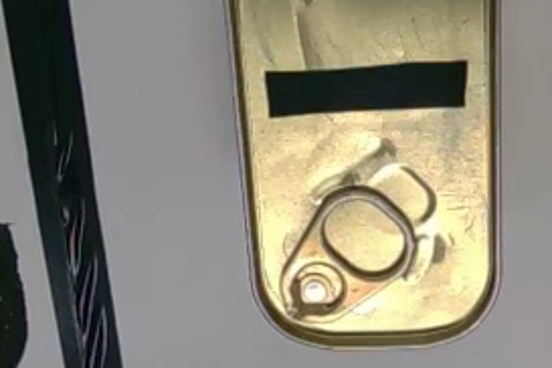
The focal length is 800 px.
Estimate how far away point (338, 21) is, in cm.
16.7
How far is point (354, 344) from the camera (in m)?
0.18
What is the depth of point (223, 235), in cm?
23.0
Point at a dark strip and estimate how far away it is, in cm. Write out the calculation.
Pixel: (405, 83)
Opposite edges: (268, 94), (466, 83)
Span in the image = sqrt((466 - 268)^2 + (94 - 83)^2) = 198 px
True span: about 4.2 cm
Distance = focal length * true span / span in the image = 800 * 4.2 / 198 = 17.0 cm
